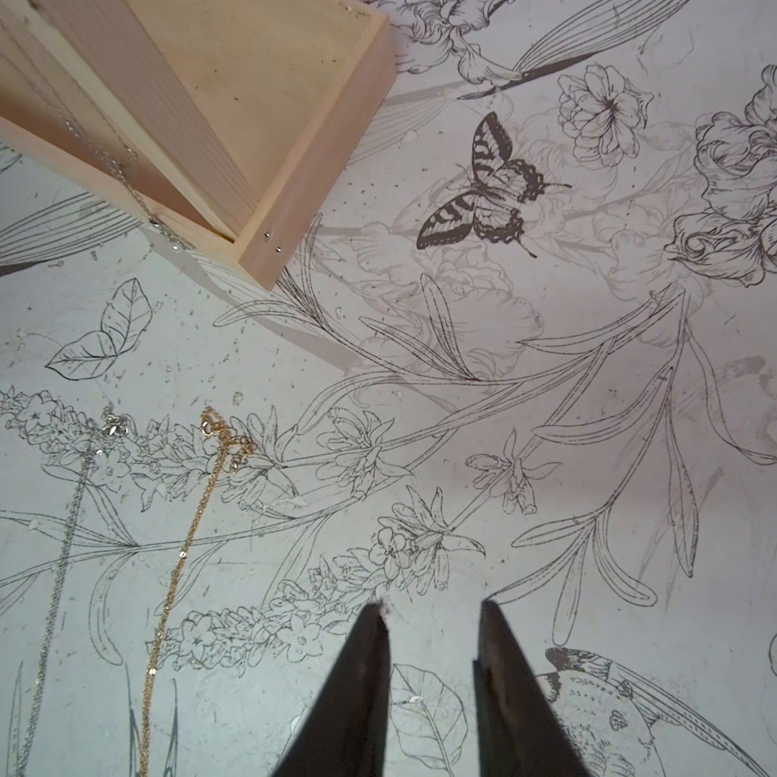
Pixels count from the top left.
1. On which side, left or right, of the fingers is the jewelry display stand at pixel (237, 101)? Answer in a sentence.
In this image, the jewelry display stand at pixel (237, 101) sits on the gripper's left.
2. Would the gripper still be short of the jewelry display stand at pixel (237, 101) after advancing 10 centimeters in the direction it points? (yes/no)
yes
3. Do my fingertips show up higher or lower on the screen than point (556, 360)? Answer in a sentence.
The fingertips are lower in the photo.
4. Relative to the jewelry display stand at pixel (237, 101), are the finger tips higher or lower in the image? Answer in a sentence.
The finger tips are lower in the image.
